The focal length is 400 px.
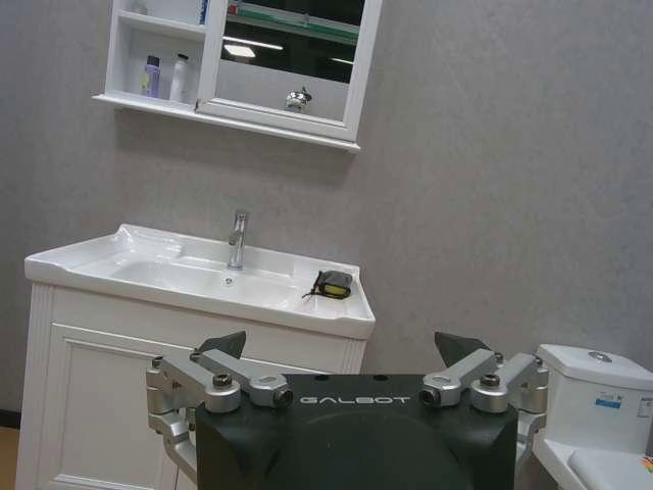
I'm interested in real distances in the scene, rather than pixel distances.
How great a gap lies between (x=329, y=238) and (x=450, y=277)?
437 mm

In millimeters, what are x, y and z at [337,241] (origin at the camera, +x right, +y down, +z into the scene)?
(54, -18, 1341)

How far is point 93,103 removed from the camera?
1.269 metres

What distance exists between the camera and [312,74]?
1183 mm

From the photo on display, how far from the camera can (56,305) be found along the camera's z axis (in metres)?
0.893

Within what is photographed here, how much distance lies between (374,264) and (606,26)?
41.04 inches

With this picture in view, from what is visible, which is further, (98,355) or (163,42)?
(163,42)

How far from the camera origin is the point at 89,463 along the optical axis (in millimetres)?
953

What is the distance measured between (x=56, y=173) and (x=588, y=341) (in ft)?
6.264

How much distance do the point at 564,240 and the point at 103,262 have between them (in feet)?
4.737

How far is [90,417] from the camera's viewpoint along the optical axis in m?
0.933

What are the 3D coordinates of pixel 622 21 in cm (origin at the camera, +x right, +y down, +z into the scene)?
(94.2, -70.2, 123.5)

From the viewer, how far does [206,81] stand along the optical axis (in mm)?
1154

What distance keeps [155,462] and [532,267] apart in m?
1.273

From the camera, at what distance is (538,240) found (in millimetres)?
1339

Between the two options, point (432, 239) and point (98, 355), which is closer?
point (98, 355)

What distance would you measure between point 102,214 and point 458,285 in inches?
48.35

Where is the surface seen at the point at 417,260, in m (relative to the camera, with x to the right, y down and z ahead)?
(0.328, 0.047, 1.351)

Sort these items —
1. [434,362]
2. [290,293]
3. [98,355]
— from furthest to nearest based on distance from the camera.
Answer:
[434,362] → [290,293] → [98,355]

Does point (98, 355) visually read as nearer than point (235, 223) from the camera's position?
Yes

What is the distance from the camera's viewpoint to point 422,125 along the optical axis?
1282mm

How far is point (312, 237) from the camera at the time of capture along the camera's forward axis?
1338mm

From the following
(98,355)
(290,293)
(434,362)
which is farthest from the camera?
(434,362)
